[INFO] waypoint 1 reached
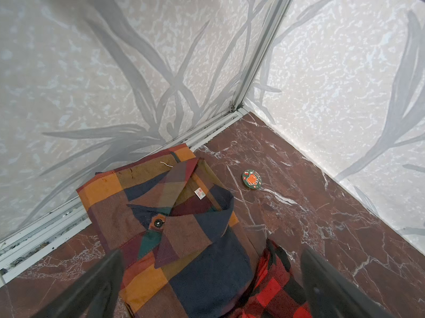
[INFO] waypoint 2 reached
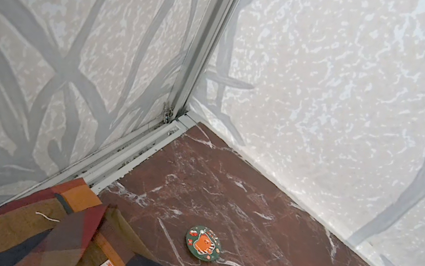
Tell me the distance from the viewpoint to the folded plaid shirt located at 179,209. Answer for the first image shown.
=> I'd say 299 mm.
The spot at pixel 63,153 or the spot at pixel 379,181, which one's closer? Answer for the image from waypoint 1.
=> It's the spot at pixel 63,153.
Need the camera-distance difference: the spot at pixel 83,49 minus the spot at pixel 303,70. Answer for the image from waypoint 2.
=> Looks like -195 mm.
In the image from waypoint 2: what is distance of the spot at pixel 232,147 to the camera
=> About 646 mm from the camera.
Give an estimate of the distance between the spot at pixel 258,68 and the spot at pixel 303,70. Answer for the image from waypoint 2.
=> Approximately 69 mm.
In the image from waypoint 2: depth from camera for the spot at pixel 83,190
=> Roughly 372 mm from the viewpoint.
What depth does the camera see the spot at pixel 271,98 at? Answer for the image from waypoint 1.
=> Its depth is about 570 mm.
